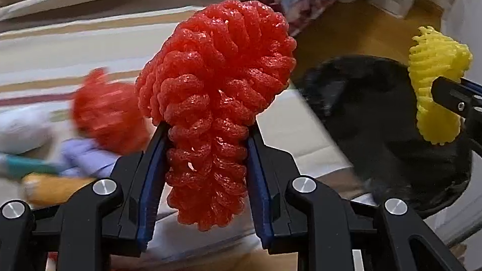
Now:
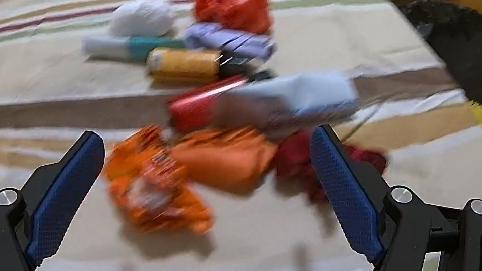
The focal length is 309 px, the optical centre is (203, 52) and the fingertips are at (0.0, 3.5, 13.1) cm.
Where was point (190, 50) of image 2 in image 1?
[64, 176]
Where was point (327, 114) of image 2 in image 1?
[204, 253]
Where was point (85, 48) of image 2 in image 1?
out of view
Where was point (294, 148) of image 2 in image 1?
out of view
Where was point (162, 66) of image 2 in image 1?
[37, 196]
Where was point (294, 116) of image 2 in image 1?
[167, 261]
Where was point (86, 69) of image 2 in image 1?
out of view
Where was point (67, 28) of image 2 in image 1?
out of view
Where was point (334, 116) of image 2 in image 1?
[213, 253]
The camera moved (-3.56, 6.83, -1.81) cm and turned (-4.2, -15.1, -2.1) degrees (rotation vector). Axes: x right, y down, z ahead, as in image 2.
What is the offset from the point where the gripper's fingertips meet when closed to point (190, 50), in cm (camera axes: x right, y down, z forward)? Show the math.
In image 1: (64, 176)
Lens distortion: too large to triangulate
Depth by eye ~ 21.9 cm
Right of the camera = (x - centre x) * depth / focal length = (190 - 203) * 21.9 / 309 = -0.9 cm
Down from the camera = (y - centre y) * depth / focal length = (50 - 52) * 21.9 / 309 = -0.1 cm
From the fingertips = (right, down, depth) - fingertips = (-0.9, -0.1, 21.9) - (0.0, 3.5, 13.1) = (-0.9, -3.6, 8.8) cm
Would the fingertips close on that exact spot? no
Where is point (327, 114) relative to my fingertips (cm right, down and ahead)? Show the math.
In image 1: (204, 253)
Lens distortion: too large to triangulate
Depth by eye ~ 17.3 cm
Right of the camera ~ 7.4 cm
Down from the camera ~ 3.7 cm
From the fingertips = (right, down, depth) - fingertips = (7.4, 3.7, 17.3) - (0.0, 3.5, 13.1) = (7.4, 0.2, 4.2) cm
Would the fingertips close on that exact spot? no
